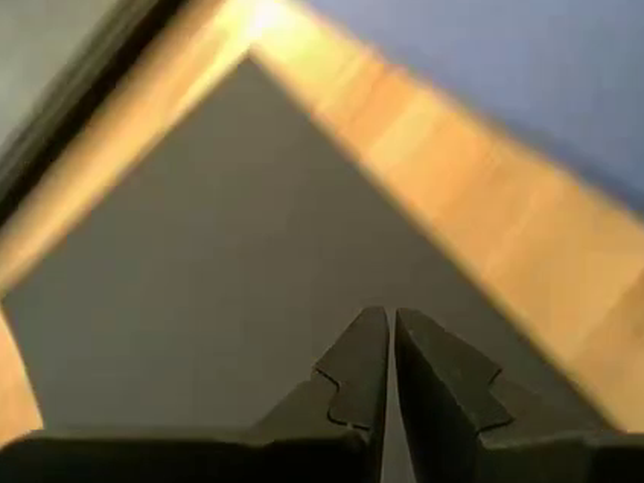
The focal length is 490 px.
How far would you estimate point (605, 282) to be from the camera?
0.640 feet

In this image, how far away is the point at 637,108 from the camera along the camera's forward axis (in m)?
0.208

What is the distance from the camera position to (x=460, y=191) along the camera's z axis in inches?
9.03

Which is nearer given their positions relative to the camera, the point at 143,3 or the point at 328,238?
the point at 328,238

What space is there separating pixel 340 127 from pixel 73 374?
0.208 meters

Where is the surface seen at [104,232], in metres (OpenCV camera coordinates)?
(-0.135, -0.006, 0.311)

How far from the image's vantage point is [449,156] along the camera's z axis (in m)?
0.236

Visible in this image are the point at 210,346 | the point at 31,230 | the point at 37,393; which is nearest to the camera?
the point at 210,346

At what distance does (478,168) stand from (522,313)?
0.229ft

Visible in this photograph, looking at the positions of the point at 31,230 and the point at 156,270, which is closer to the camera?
the point at 156,270

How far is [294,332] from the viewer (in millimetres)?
241

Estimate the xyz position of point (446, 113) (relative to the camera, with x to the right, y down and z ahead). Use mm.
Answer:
(62, -63, 243)

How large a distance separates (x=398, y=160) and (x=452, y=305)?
0.254 ft

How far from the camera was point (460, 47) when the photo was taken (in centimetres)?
24.9

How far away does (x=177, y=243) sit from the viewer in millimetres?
286

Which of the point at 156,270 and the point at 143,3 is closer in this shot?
the point at 156,270

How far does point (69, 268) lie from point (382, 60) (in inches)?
9.02

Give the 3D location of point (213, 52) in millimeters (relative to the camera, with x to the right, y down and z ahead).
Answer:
(-69, -121, 319)

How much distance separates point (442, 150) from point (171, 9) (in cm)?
22.5

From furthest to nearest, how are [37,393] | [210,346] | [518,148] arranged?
[37,393] > [210,346] > [518,148]

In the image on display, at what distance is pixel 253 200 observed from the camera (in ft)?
0.898

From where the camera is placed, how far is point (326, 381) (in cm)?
7.0

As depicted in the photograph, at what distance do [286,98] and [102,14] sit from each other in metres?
0.181
